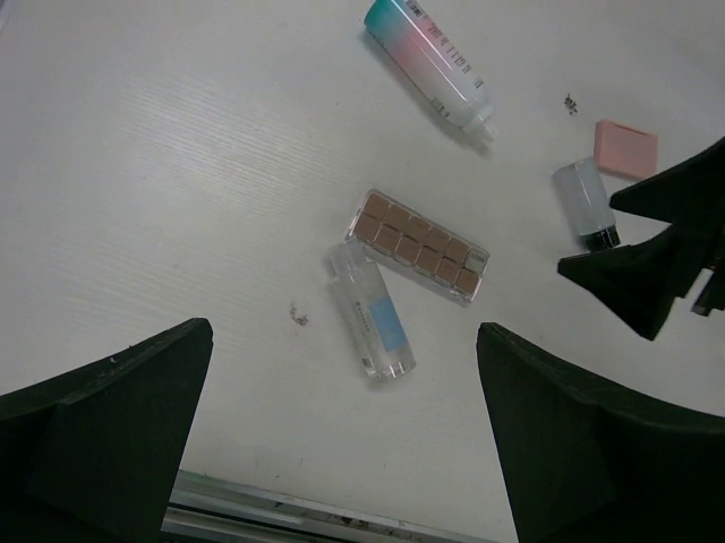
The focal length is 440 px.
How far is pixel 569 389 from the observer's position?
8.7 cm

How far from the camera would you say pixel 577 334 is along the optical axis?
1.434ft

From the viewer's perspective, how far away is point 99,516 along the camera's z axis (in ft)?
0.286

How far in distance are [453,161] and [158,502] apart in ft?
1.225

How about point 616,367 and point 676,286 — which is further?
point 616,367

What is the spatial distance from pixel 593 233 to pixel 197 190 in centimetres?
36.2

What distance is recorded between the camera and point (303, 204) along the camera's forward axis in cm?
37.5

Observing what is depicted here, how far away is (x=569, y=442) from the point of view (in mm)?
83

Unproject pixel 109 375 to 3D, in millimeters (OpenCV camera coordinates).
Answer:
(-53, 21, 94)

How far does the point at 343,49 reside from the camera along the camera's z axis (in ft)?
1.293

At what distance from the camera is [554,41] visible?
1.490 feet

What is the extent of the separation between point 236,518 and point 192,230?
0.231 m

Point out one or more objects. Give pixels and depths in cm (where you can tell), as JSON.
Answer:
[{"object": "pink square", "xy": [625, 148], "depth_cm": 46.4}, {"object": "teal cap", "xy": [382, 16]}, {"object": "metal rail", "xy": [283, 509], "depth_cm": 35.6}, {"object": "brown palette", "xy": [419, 246], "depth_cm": 38.9}, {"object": "small clear bottle", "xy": [585, 204]}, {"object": "blue label", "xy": [372, 311], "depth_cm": 34.5}]

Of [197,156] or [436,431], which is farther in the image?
[436,431]

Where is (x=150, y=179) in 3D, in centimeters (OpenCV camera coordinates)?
(-16.3, -7.8, 34.5)

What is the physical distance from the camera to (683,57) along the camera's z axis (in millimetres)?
499

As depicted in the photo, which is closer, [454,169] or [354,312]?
[354,312]

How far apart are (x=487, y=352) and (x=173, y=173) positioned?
0.993ft
